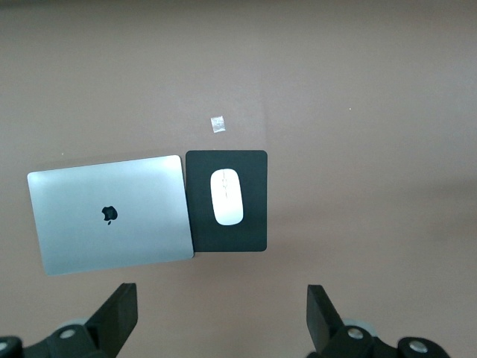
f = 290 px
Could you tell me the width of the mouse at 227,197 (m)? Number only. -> 0.058
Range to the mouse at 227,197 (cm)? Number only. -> 55.9
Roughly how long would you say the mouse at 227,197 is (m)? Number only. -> 0.112
